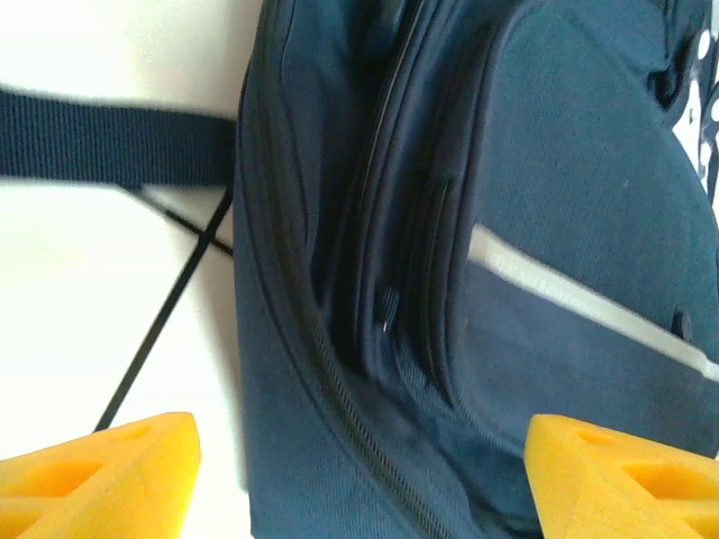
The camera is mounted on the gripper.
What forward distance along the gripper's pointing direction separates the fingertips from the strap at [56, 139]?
0.055 m
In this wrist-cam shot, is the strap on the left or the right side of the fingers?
left
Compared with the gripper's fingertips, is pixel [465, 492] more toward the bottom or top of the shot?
bottom
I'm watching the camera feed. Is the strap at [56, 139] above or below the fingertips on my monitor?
above
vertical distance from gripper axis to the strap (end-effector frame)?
up 0.051 m
